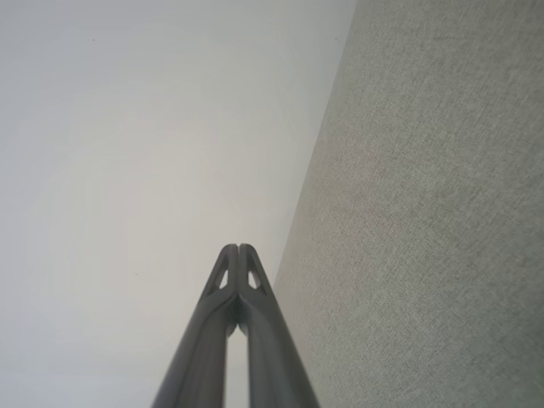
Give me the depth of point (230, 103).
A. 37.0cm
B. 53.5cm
B
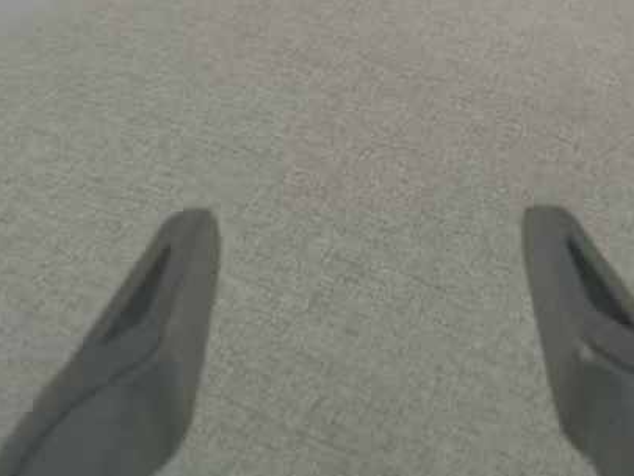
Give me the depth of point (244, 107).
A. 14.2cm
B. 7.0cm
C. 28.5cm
C
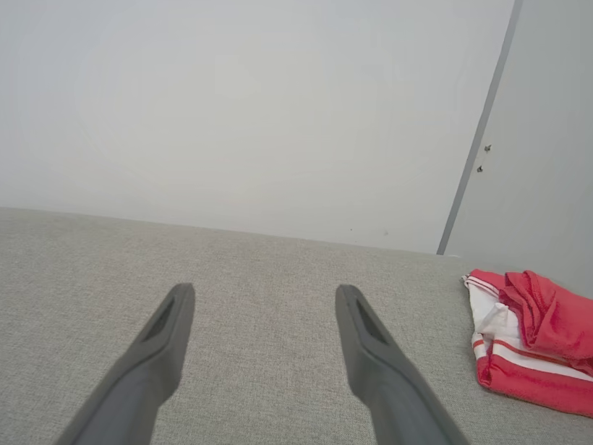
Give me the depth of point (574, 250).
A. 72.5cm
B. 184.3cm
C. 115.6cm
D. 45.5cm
A
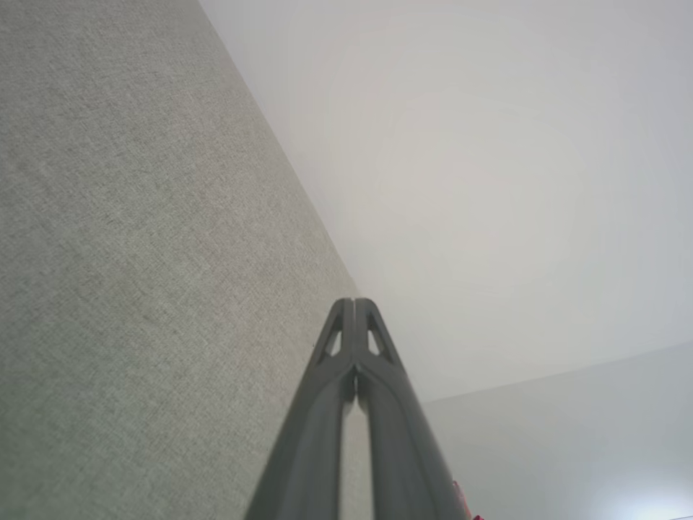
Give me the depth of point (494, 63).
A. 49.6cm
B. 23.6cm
A
